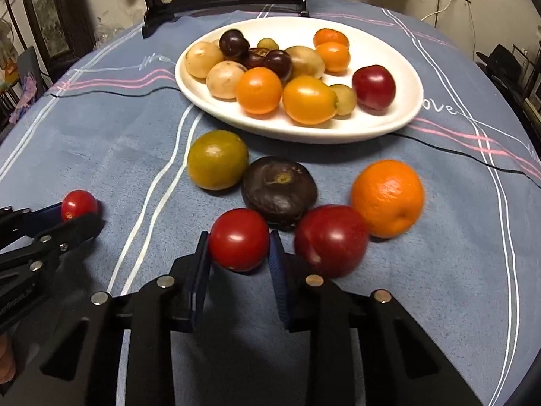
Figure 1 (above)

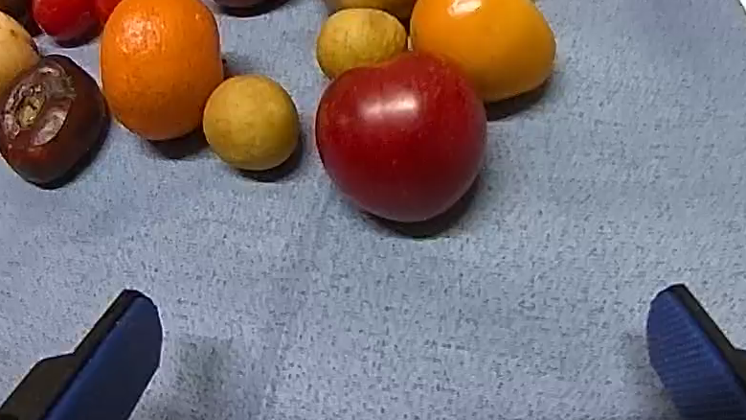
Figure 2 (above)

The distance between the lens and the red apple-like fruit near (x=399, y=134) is 12.9 cm.
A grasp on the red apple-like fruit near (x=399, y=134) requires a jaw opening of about 3.9 cm.
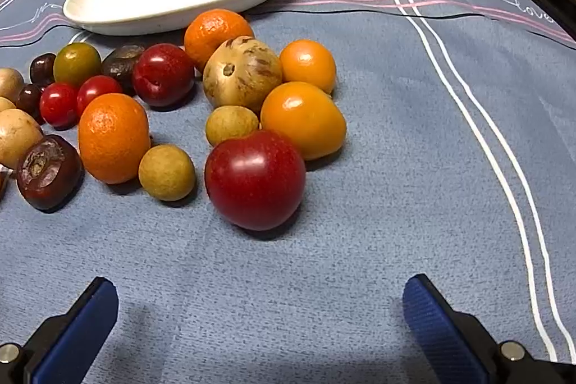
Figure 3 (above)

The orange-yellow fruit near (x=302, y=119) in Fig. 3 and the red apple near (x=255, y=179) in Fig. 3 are 4.2 cm apart.
